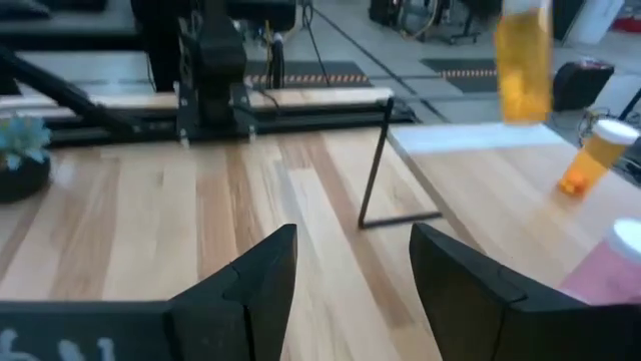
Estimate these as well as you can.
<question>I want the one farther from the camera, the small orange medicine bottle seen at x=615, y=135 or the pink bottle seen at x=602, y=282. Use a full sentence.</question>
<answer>Of the pair the small orange medicine bottle seen at x=615, y=135 and the pink bottle seen at x=602, y=282, the one farther out is the small orange medicine bottle.</answer>
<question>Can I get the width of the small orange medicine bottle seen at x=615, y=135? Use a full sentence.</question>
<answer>Measured across, the small orange medicine bottle seen at x=615, y=135 comes to 2.4 cm.</answer>
